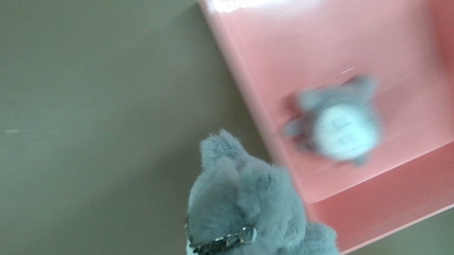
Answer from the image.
Operator: Report the point-to-point distance between the pink bin at (301, 19) and the small grey plush toy at (338, 126).
A: 26.9 cm B: 13.2 cm
Robot: B
Operator: With the gripper opened to 20 cm, will the small grey plush toy at (338, 126) fit between the fingers?
A: Yes B: No
Robot: A
Operator: How far is the small grey plush toy at (338, 126) from where the picture was taken?
A: 18.0 cm B: 32.1 cm C: 10.1 cm D: 57.3 cm
Robot: B
